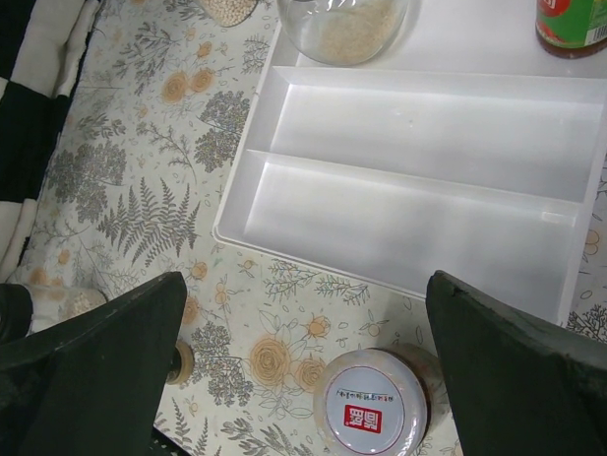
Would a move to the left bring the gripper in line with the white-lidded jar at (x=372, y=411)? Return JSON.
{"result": false}
